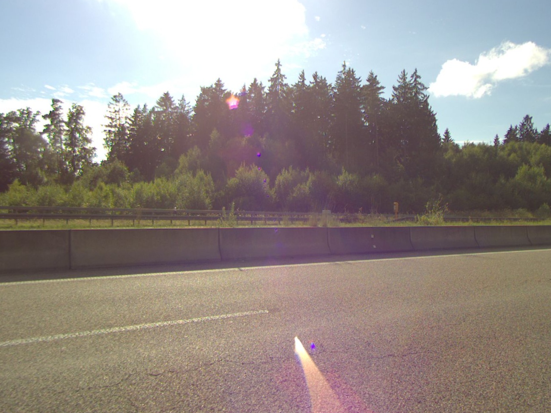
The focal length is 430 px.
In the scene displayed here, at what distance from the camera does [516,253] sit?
44.2ft

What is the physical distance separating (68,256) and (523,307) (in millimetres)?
8621

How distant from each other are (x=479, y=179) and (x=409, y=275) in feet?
259

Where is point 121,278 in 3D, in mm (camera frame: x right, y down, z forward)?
(-2873, 1286, 7908)

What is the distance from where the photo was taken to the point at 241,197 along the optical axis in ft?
162

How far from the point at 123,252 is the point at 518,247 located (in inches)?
537

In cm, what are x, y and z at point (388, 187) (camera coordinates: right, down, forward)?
(1597, -260, 6035)

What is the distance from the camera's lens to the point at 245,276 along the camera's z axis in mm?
8229

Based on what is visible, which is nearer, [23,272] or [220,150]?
[23,272]

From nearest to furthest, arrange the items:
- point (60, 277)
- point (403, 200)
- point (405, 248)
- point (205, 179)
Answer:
point (60, 277)
point (405, 248)
point (205, 179)
point (403, 200)

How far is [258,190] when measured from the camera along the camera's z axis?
171ft

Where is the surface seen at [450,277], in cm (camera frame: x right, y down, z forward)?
(360, 140, 880)

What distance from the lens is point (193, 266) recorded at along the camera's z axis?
9458mm

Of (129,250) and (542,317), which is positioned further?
(129,250)

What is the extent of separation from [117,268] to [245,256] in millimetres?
3381

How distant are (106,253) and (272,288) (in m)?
4.36

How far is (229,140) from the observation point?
76.4m

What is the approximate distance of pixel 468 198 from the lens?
7332 cm

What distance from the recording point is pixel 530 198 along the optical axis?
76.7 metres

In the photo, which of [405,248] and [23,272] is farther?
[405,248]

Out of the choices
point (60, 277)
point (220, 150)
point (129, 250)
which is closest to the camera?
point (60, 277)

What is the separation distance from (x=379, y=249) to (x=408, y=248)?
1268 mm

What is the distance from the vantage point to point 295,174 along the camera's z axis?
192 feet
